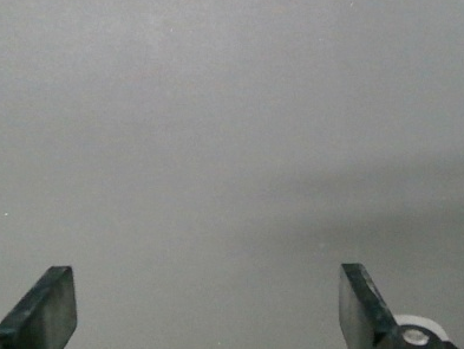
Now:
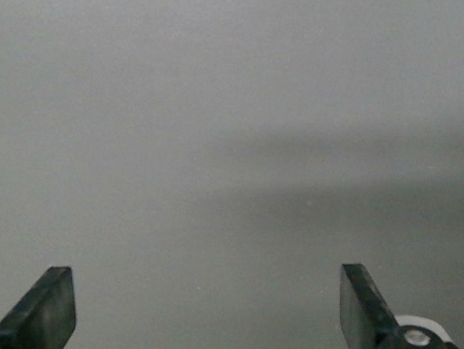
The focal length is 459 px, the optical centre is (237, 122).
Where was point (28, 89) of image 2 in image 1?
[37, 156]
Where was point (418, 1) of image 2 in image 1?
[406, 33]
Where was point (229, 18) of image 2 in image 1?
[222, 69]
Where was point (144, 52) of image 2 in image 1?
[144, 110]
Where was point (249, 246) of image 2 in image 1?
[266, 294]
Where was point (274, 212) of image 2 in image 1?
[287, 257]
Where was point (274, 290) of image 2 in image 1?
[296, 338]
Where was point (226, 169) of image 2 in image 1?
[234, 218]
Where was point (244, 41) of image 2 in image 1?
[239, 90]
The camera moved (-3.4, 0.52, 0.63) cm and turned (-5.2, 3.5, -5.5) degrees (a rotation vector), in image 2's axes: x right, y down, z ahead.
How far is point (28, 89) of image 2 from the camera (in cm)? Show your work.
Match in image 1: (37, 156)
Lens distortion: small
With the camera's turn undone = (37, 156) rotated by (5.2, -3.5, 5.5) degrees = (2, 93)
Shift in x = 2 - 28 = -26 px
Pixels from centre = 2 - 237 = -235 px
Depth = (focal length · move right - pixels from centre · move ahead) / shift = (459 · (-3.4) - (-235) · 0.63) / (-26) = (-1560.6 - (-148.05)) / (-26) = -1412.55 / (-26) = 54.3 cm
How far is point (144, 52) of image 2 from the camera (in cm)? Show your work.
Match in image 1: (144, 110)
Lens distortion: small
With the camera's turn undone = (144, 110) rotated by (5.2, -3.5, 5.5) degrees = (117, 57)
Shift in x = 117 - 144 = -27 px
Pixels from centre = 117 - 237 = -120 px
Depth = (focal length · move right - pixels from centre · move ahead) / shift = (459 · (-3.4) - (-120) · 0.63) / (-27) = (-1560.6 - (-75.6)) / (-27) = -1485 / (-27) = 55.0 cm
